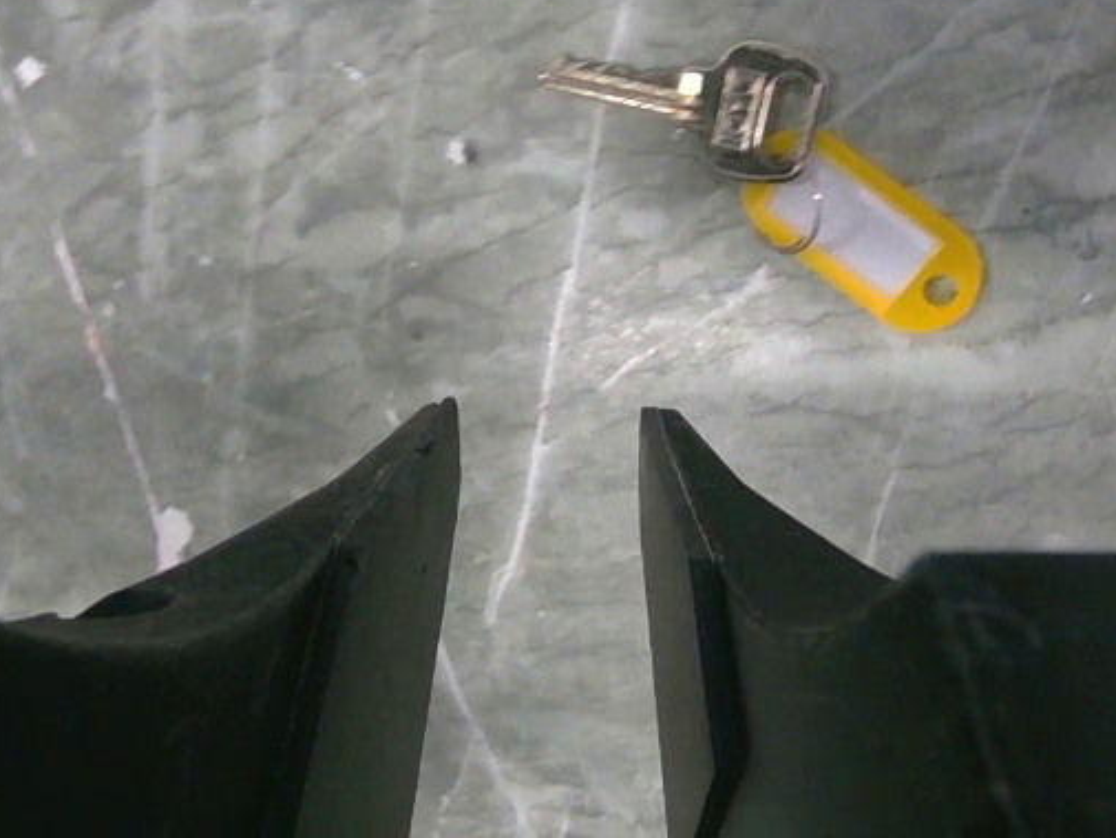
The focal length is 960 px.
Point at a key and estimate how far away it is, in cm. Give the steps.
Pixel: (743, 98)
Endpoints: (605, 62), (815, 132)
Apparent size = √((815 − 605)² + (132 − 62)²) = 221 px
Physical size ≈ 4.2 cm
Depth = focal length × physical size / apparent size = 960 × 4.2 / 221 = 18.2 cm
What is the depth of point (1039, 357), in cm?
17.9
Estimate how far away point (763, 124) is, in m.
0.176
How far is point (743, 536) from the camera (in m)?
0.089
